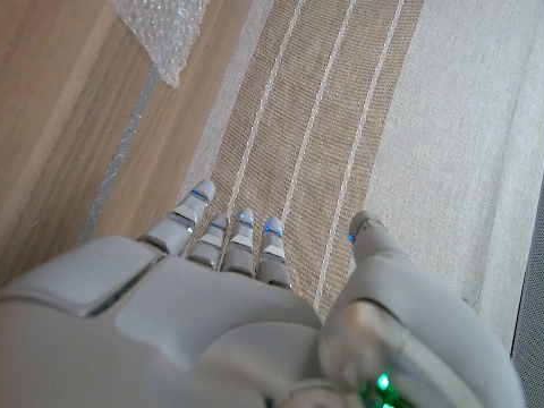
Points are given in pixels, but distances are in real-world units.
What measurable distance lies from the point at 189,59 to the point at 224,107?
0.693 ft

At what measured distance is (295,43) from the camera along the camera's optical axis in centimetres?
55.4

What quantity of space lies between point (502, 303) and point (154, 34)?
31.89 inches

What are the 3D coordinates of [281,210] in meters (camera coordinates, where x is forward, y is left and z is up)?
(0.510, -0.019, -0.012)

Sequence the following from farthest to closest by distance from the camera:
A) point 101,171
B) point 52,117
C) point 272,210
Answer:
point 272,210
point 101,171
point 52,117

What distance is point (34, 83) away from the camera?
12.0 centimetres

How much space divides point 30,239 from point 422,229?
634mm

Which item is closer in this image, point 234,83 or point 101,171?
point 101,171

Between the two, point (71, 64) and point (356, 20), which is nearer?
point (71, 64)

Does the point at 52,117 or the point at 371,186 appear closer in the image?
the point at 52,117

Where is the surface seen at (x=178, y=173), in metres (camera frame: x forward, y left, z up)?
(0.429, 0.159, 0.047)

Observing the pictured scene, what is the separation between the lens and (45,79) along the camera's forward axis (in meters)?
0.126

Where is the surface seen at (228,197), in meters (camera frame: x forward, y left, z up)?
(0.494, 0.086, 0.011)

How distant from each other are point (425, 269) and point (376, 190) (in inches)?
7.58

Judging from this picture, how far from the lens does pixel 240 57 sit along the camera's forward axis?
0.530 meters

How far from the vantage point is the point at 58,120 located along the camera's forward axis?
141 mm

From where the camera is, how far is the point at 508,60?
0.656 meters

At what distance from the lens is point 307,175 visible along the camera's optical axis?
0.527m

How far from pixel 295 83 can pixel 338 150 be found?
16.0 centimetres

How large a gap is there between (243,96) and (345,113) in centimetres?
22.2

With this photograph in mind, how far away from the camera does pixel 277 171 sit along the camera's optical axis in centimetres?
51.7

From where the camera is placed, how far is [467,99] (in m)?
0.622

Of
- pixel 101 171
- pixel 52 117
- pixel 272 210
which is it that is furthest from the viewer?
pixel 272 210
